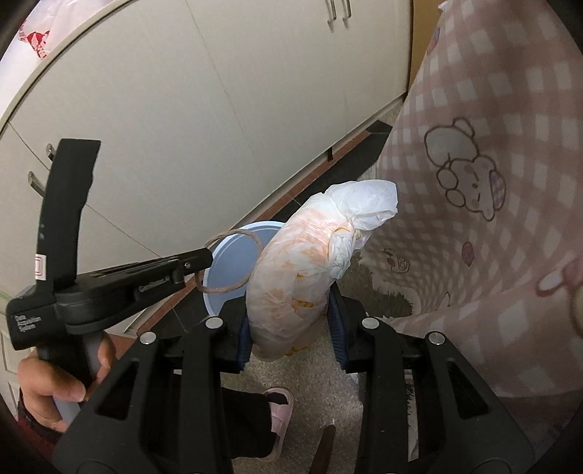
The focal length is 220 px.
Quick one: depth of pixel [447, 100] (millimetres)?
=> 99 mm
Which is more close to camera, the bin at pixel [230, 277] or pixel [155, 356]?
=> pixel [155, 356]
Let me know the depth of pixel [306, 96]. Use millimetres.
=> 558 mm
